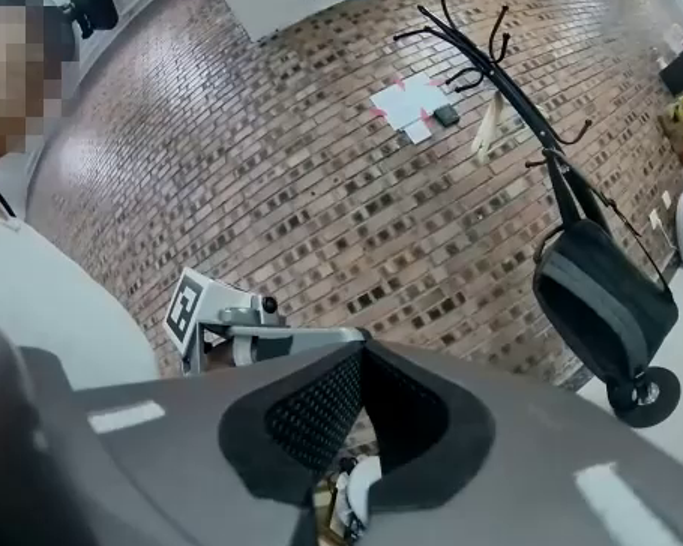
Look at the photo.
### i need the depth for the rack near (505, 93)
43.7 centimeters

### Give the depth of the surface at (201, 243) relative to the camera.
105.4 centimeters

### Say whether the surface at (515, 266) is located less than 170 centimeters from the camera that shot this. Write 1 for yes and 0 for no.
1

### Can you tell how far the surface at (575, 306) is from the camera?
39.1 centimeters

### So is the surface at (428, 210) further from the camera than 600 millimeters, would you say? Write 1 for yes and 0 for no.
1

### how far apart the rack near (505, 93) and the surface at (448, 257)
60.6 centimeters

